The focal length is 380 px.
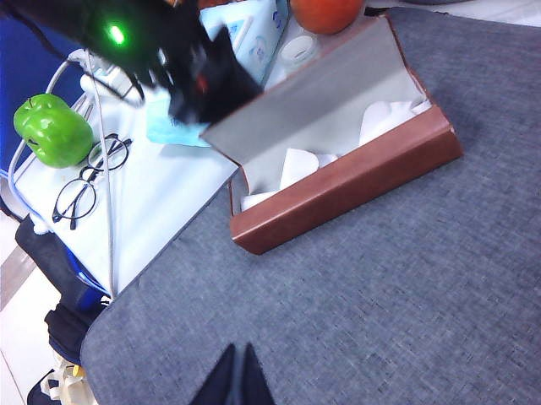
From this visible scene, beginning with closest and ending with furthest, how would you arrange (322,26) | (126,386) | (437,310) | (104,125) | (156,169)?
(437,310) → (126,386) → (322,26) → (156,169) → (104,125)

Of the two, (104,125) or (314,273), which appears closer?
(314,273)

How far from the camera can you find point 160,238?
15.36 inches

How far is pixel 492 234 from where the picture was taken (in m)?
0.210

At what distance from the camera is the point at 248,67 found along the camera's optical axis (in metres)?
0.418

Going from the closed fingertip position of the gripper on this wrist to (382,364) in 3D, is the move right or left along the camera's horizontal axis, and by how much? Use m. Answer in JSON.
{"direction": "right", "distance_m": 0.067}

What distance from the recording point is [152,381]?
283 millimetres

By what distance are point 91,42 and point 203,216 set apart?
0.526ft

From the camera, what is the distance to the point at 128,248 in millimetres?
405

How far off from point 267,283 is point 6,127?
23.30 inches

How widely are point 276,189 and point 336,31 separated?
200 mm

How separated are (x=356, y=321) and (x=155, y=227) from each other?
251 mm

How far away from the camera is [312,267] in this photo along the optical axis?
0.261m

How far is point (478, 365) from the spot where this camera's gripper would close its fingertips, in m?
0.146

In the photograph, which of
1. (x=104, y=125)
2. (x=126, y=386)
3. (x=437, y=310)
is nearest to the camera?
(x=437, y=310)

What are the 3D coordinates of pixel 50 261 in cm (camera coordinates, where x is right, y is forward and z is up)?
(-64.4, 110.7, -17.2)

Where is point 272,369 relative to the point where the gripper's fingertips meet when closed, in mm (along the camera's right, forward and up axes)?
(7, 144, -68)

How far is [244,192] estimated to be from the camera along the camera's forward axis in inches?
12.66

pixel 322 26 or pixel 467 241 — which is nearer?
pixel 467 241

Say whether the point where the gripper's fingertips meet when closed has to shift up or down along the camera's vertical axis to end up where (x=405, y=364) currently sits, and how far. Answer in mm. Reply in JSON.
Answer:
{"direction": "down", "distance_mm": 49}

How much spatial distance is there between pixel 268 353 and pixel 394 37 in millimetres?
226

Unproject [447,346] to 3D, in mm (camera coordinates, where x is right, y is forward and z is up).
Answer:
(87, 196, -74)

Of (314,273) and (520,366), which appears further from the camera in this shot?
(314,273)

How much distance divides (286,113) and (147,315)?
0.201 metres

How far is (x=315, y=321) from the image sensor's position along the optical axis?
0.239 meters

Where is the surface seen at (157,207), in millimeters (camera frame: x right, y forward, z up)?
(-128, 419, -6)

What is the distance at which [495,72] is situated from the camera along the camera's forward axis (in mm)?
260
